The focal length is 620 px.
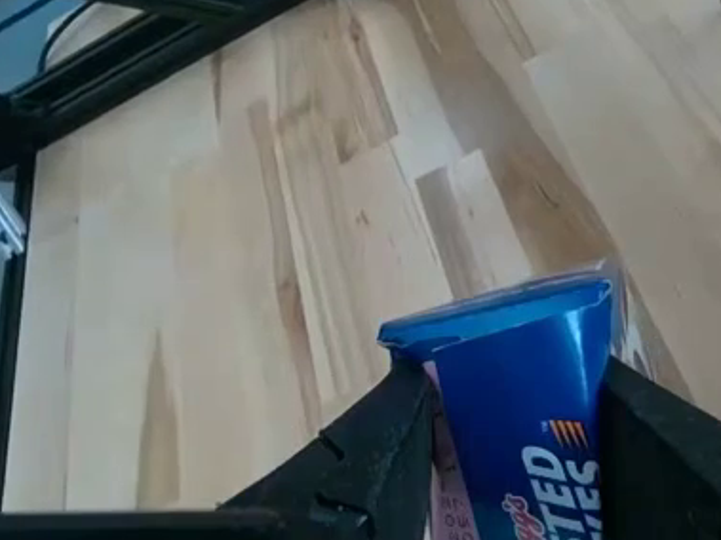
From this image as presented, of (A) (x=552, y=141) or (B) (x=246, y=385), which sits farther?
(B) (x=246, y=385)

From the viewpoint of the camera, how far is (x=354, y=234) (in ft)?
1.250

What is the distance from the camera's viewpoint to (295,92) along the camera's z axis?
1.526ft

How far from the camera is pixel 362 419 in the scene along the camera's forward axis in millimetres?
80

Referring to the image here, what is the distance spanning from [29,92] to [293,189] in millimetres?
316

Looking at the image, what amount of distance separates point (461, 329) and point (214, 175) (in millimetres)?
398

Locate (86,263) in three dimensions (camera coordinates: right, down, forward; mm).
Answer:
(-199, -5, 490)

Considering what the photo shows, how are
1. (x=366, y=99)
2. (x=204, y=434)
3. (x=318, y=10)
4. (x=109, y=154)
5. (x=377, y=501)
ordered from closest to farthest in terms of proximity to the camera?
(x=377, y=501)
(x=204, y=434)
(x=366, y=99)
(x=318, y=10)
(x=109, y=154)

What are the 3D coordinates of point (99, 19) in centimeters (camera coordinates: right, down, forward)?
(-24.5, -23.9, 63.1)

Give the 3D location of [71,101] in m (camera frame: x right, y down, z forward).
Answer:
(-0.245, -0.145, 0.572)

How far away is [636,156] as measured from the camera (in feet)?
1.025

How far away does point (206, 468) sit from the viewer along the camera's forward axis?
1.178 feet

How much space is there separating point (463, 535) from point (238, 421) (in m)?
0.282

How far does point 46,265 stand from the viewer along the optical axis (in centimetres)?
51.2

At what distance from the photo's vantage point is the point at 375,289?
0.357 metres

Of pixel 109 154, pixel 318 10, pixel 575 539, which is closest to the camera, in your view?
pixel 575 539

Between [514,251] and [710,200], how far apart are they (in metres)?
0.102

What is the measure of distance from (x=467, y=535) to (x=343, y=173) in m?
0.330

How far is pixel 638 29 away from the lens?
1.136ft

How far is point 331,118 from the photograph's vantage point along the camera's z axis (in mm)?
436

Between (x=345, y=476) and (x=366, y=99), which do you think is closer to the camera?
(x=345, y=476)

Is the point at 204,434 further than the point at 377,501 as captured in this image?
Yes

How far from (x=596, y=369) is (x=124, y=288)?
1.376 ft
